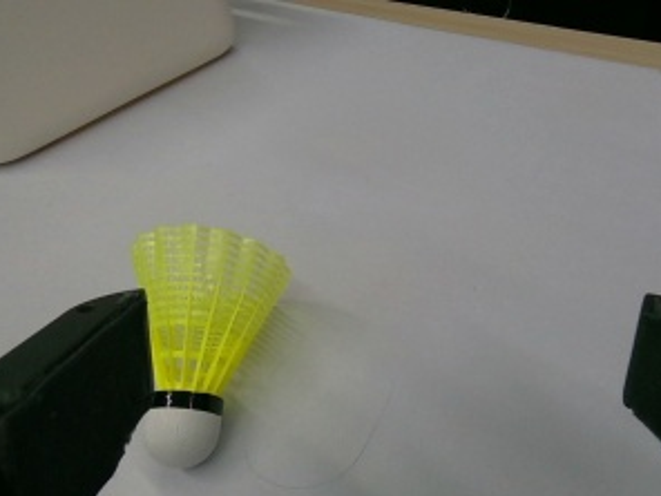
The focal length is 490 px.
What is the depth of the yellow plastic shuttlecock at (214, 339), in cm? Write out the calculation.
Physical size ≈ 7.4 cm
Edges: (209, 228), (219, 433)
Size in the image = √((219 − 209)² + (433 − 228)²) = 205 px
Distance from the camera = focal length × physical size / size in the image = 490 × 7.4 / 205 = 17.7 cm
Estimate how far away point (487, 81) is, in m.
0.343
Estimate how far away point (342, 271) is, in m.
0.229
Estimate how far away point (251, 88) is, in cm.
37.9
